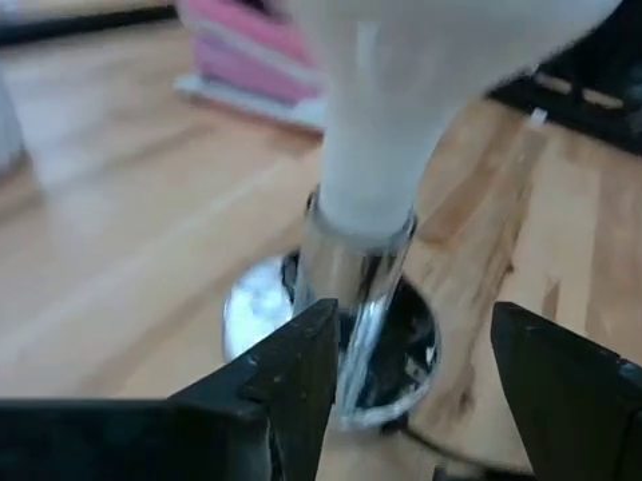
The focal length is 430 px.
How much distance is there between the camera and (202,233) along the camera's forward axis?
0.823 feet

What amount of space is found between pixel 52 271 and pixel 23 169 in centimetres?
9.4

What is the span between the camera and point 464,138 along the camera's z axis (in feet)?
1.299

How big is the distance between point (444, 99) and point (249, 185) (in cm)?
21.0

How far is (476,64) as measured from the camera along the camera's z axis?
0.086 meters

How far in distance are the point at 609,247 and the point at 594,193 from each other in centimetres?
8.2

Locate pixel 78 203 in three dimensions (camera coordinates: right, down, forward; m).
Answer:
(-0.135, -0.021, 0.255)

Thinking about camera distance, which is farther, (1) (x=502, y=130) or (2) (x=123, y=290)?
(1) (x=502, y=130)

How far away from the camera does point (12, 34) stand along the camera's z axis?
396 millimetres

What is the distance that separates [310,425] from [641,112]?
496 millimetres

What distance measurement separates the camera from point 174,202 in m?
0.268

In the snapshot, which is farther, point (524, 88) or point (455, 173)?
point (524, 88)

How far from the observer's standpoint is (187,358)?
0.624 feet

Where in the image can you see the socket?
(357, 286)

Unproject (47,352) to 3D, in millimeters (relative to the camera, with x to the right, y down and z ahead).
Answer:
(-110, 45, 185)

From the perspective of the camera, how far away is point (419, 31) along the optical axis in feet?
0.267

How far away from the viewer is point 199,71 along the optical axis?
36.5 cm

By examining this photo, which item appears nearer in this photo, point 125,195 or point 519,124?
point 125,195
